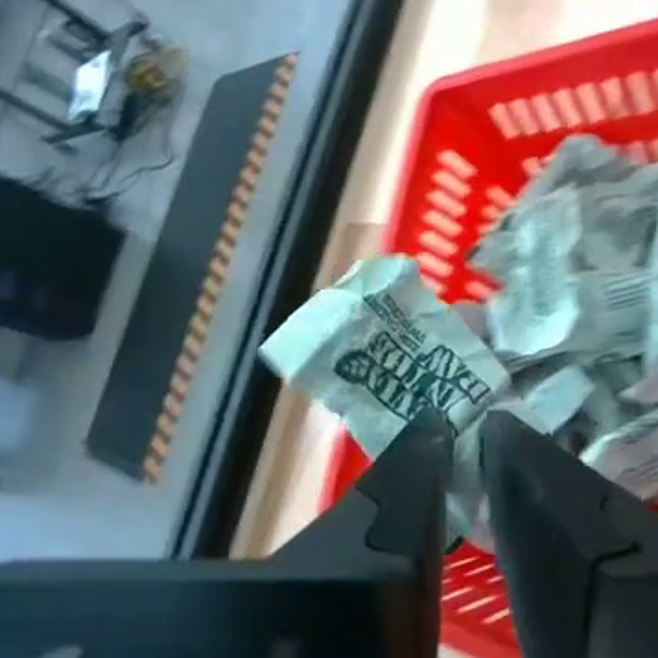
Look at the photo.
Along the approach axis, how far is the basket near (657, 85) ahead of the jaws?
74 mm
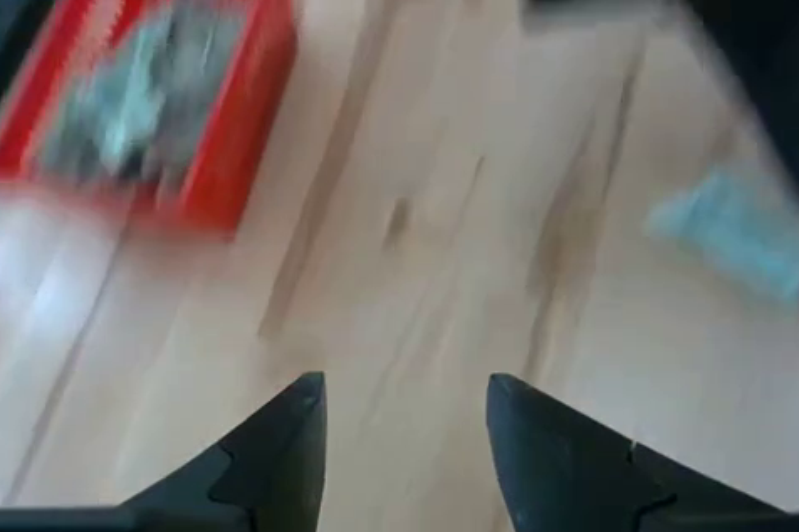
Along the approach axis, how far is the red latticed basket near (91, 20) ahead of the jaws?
214 mm
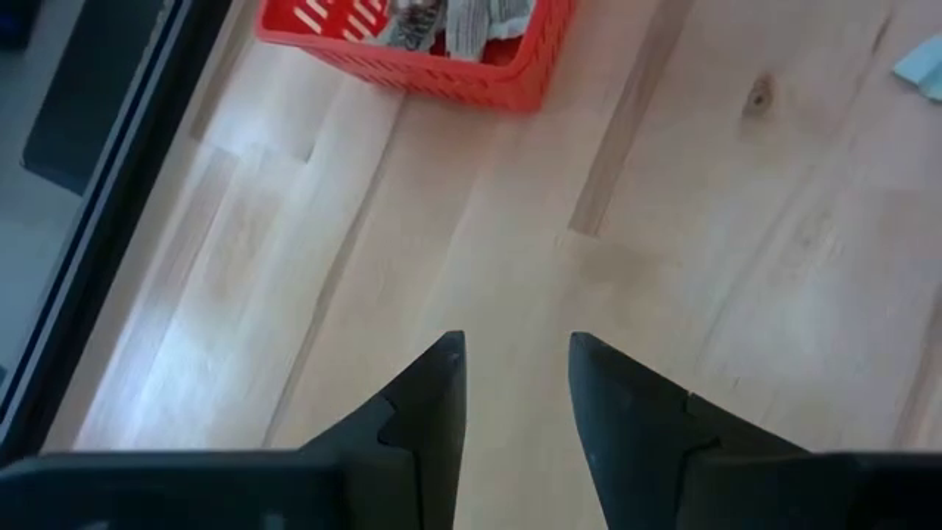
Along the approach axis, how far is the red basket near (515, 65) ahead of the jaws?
58 mm
